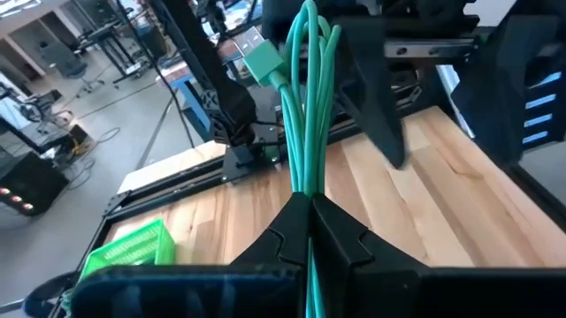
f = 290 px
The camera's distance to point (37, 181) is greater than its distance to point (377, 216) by 2.634 m.
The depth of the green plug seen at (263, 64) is 0.122 m.
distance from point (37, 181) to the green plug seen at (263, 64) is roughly 3.943 m
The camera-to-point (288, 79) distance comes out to 0.123 m.
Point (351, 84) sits 0.165 m from the camera.
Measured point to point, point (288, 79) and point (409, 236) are 0.318 m apart.
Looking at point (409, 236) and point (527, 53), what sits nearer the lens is point (527, 53).
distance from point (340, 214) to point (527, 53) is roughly 0.147 m
